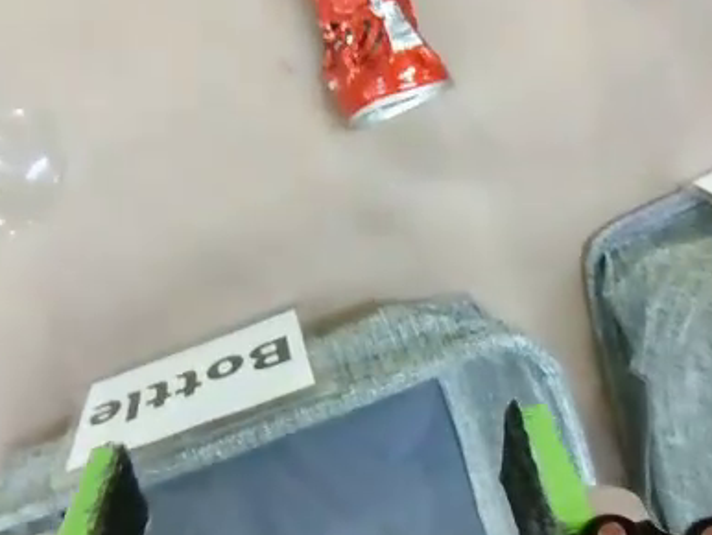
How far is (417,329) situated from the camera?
0.282 meters

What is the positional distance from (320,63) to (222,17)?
0.174 ft

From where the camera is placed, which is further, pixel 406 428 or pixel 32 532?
pixel 406 428

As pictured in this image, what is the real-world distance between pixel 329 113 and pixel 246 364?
12.5cm

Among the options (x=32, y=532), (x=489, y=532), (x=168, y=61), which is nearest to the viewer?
(x=32, y=532)

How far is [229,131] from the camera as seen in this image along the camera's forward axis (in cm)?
31.1

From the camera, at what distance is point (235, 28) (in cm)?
30.7

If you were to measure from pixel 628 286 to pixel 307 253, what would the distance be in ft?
0.514

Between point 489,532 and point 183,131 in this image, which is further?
point 489,532

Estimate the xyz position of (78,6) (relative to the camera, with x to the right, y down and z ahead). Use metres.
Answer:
(-0.135, -0.131, 0.295)

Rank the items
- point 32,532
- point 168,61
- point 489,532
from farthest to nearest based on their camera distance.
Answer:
point 489,532 → point 168,61 → point 32,532

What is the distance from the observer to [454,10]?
0.319m

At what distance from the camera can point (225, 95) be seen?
309 millimetres

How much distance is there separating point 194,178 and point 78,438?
0.133 metres

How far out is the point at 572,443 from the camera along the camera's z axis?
0.269 meters

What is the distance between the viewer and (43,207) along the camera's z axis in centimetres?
30.4

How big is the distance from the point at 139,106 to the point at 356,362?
0.160 meters

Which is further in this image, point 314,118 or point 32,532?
point 314,118

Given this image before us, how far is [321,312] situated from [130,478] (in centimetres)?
19.6

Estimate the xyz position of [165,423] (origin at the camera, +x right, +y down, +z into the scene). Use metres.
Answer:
(-0.077, 0.064, 0.260)

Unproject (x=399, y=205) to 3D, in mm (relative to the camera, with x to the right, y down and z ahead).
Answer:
(21, -30, 325)

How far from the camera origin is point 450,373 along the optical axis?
12.82 inches

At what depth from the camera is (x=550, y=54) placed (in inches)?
12.87
